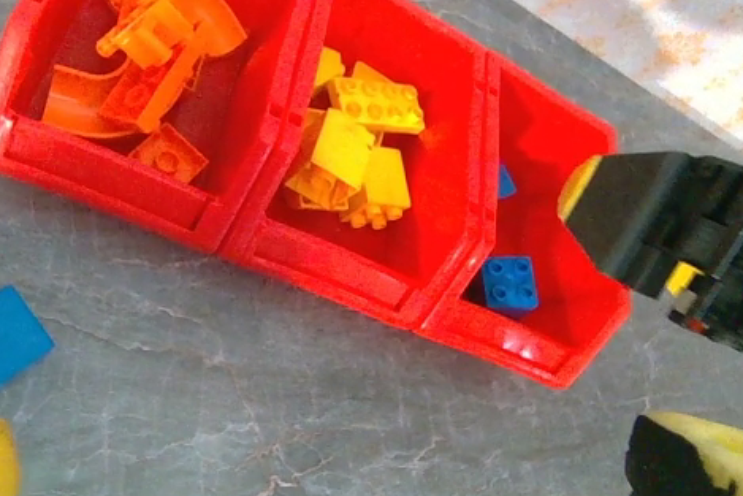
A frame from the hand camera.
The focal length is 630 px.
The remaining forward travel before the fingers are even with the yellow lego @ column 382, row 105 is 31.4 cm.
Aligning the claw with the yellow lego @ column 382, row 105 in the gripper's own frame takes 4.0 cm to the right and 3.5 cm down.
